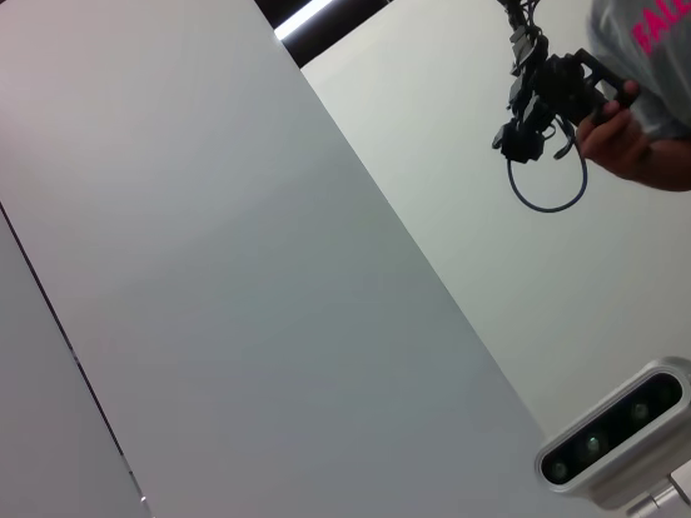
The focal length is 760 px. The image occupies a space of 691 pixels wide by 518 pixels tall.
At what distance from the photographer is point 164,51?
0.925 meters

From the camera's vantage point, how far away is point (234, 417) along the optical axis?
83.3 cm

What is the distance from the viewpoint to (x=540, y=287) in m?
1.515

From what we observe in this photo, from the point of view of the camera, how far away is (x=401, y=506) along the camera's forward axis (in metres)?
0.785

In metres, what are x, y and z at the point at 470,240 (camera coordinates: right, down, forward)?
(0.255, -0.037, 1.566)

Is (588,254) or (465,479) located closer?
(465,479)

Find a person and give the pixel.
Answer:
(676, 65)

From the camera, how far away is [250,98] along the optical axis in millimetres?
890

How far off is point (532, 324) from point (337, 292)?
2.553 ft

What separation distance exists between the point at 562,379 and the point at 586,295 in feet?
0.552

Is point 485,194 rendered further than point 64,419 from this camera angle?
Yes

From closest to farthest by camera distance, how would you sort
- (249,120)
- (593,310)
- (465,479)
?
(465,479) < (249,120) < (593,310)

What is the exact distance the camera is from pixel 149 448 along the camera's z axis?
845 mm

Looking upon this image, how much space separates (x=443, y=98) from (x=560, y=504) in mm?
1049

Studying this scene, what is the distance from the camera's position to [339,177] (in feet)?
2.801

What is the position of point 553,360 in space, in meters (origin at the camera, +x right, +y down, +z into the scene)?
(0.401, 0.197, 1.487)

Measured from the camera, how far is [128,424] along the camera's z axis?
0.855m

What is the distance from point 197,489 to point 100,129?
44.1 cm
